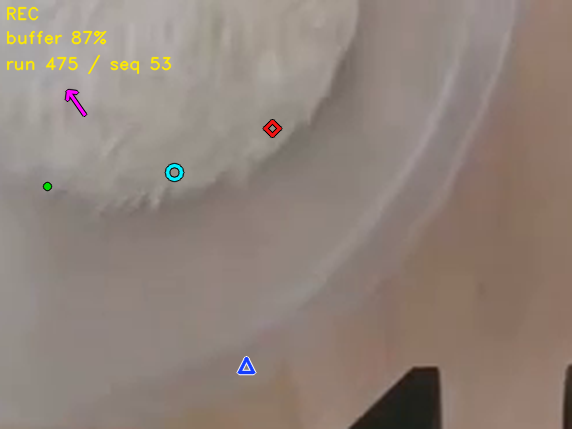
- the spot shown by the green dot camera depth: 17 centimetres.
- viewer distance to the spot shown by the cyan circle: 16 centimetres.
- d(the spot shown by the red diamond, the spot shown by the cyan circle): 2 centimetres.
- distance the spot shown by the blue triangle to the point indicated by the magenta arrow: 7 centimetres.
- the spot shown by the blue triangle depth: 17 centimetres.
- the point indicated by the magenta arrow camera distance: 16 centimetres.
